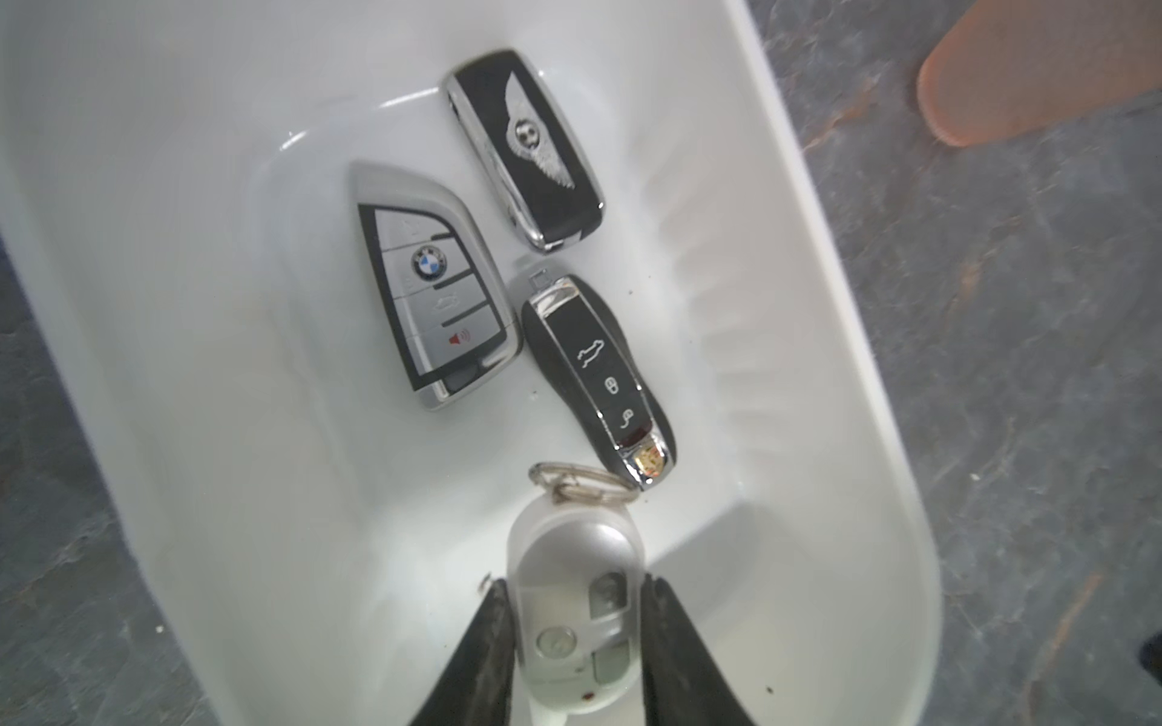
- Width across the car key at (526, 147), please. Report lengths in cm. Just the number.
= 3.2
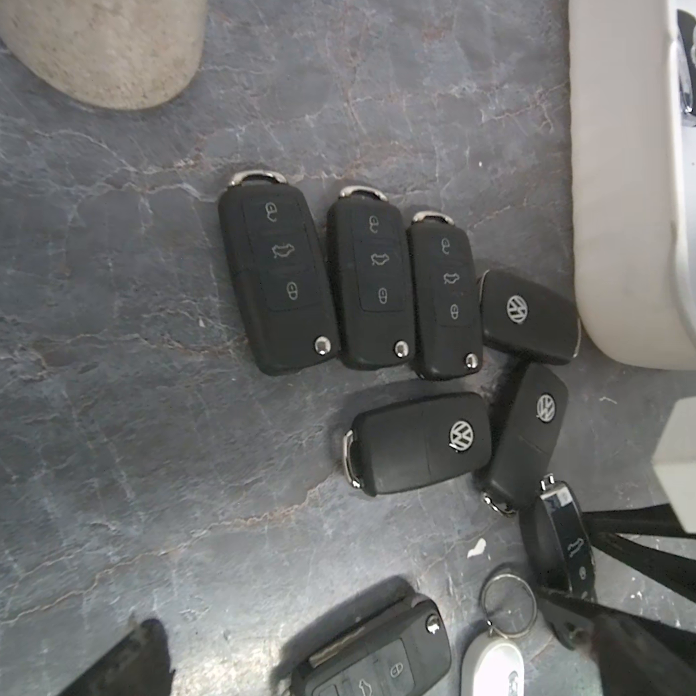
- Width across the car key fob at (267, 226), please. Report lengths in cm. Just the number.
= 3.3
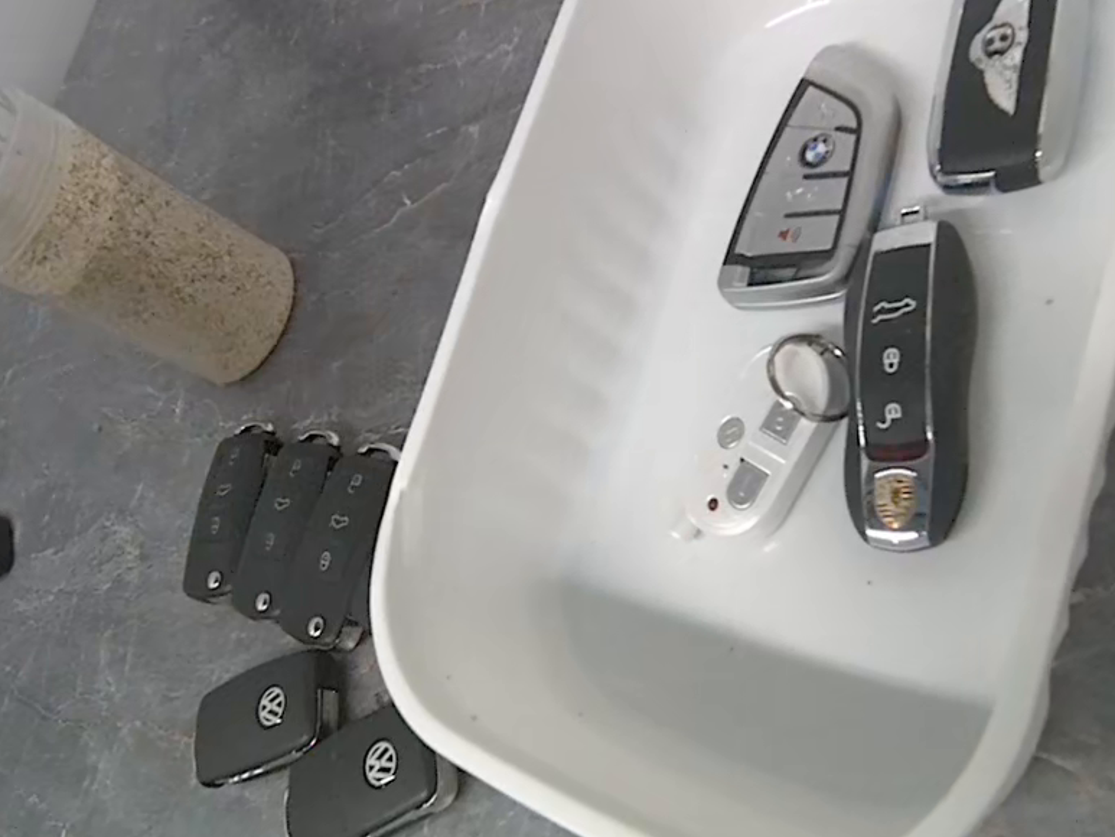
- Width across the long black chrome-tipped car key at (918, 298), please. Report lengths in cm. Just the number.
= 2.6
